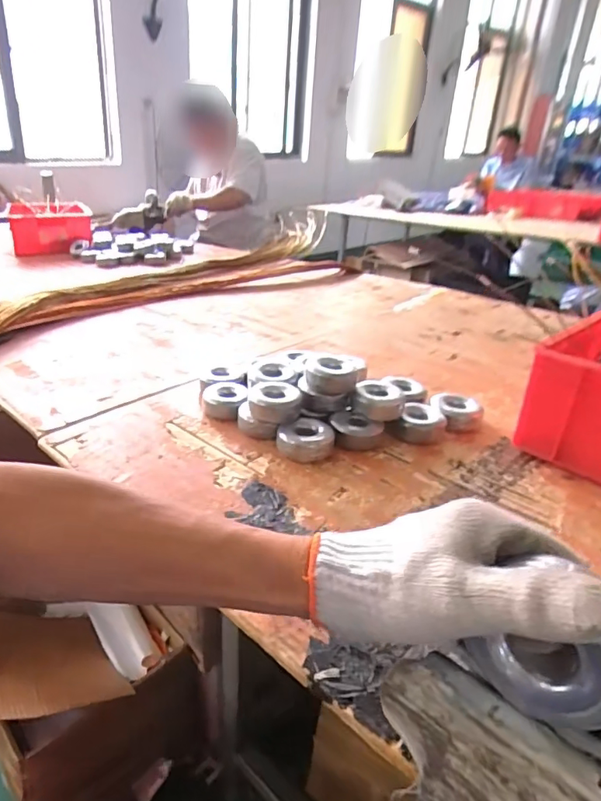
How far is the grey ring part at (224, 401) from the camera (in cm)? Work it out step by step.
Opposite edges: (201, 398), (246, 398)
Actual size ≈ 7.0 cm
Size in pixels = 246 - 201 = 45 px
Focal length ≈ 510 px
Depth = focal length * actual size / size in pixels = 510 * 7.0 / 45 = 79.3 cm
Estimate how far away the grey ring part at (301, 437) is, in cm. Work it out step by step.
Opposite edges: (275, 440), (334, 440)
Actual size ≈ 7.9 cm
Size in pixels = 334 - 275 = 59 px
Depth = focal length * actual size / size in pixels = 510 * 7.9 / 59 = 68.3 cm
